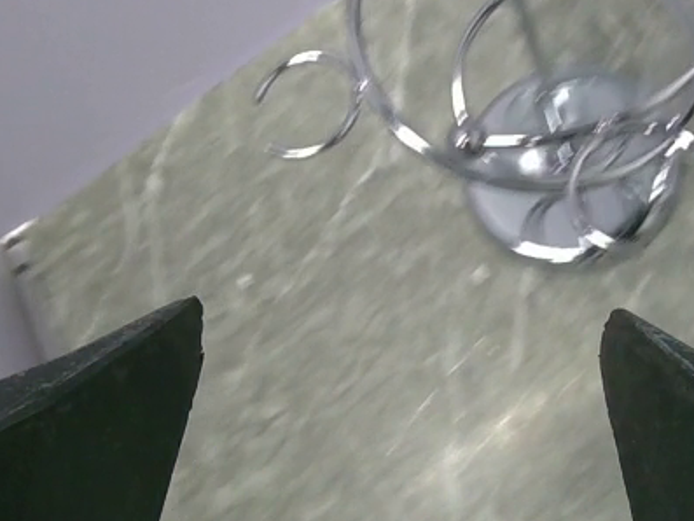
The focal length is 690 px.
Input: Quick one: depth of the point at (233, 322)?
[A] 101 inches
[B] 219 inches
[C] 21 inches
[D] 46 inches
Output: C
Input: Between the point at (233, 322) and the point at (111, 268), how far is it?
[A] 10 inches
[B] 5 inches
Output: B
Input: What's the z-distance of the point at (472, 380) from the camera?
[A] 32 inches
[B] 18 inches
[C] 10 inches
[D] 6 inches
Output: B
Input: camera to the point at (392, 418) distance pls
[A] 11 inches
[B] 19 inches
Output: B
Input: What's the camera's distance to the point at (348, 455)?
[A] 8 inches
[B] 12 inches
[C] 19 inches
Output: C
